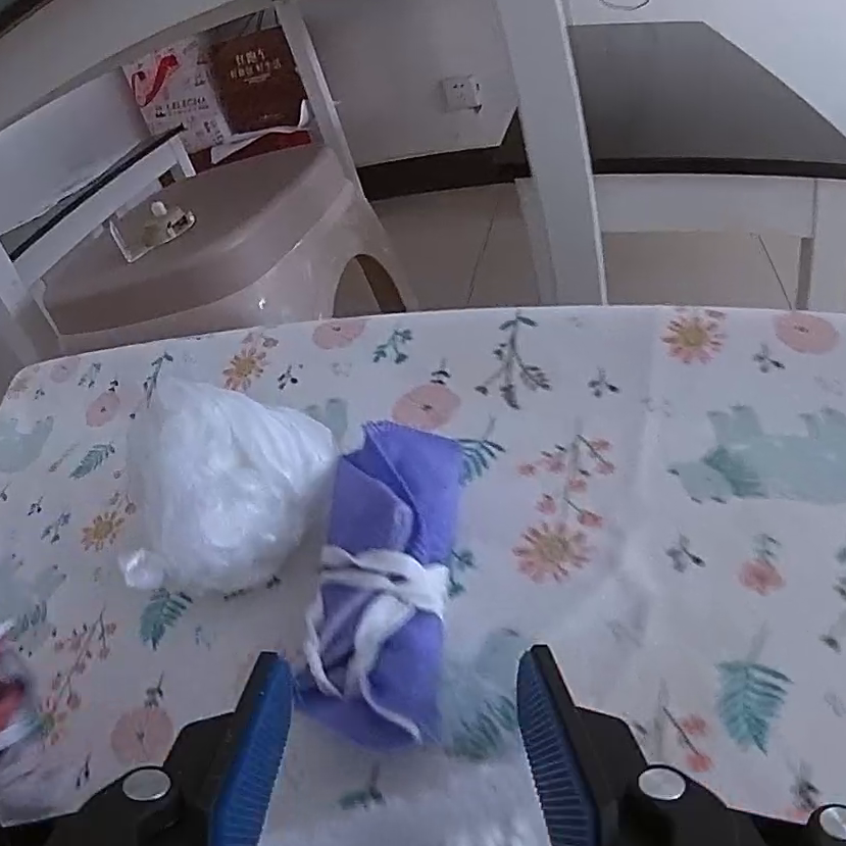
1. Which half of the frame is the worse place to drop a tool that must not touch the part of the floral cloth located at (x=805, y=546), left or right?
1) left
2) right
2)
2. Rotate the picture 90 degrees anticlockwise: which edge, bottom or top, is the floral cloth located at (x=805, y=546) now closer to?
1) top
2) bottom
1)
